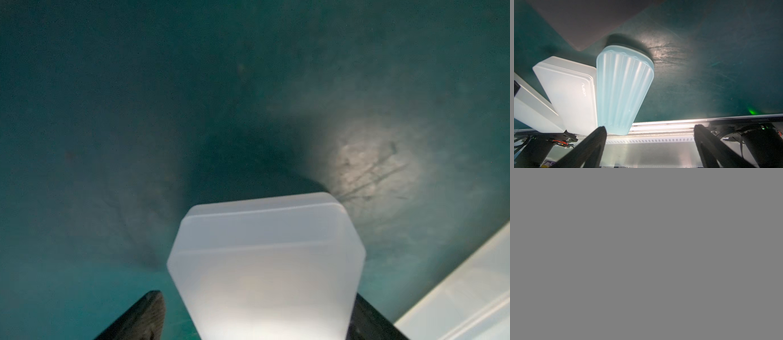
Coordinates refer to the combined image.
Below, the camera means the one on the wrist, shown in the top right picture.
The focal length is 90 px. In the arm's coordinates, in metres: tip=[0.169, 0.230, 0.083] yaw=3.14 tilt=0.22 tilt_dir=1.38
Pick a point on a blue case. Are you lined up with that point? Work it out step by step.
Blue case: pixel (621, 93)
Where the gripper would land: (650, 81)
Error right in the image ≈ -0.044 m
Error up in the image ≈ -0.007 m
Image right, in the arm's axes = (cos(yaw), sin(yaw)) = (cos(3.14), sin(3.14)) = (-1.000, 0.002)
Image up, in the arm's axes = (-sin(yaw), cos(yaw)) = (-0.002, -1.000)
Move = error right × image right + error up × image up = -0.044 × (-1.000, 0.002) + (-0.007) × (-0.002, -1.000) = (0.044, 0.007) m
Target = tip + move = (0.169, 0.230) + (0.044, 0.007) = (0.213, 0.237) m
Distance to move = √(0.044² + 0.007²) = 0.045 m
Lined up (within 0.02 m)? 0.045 ≥ 0.02, so no
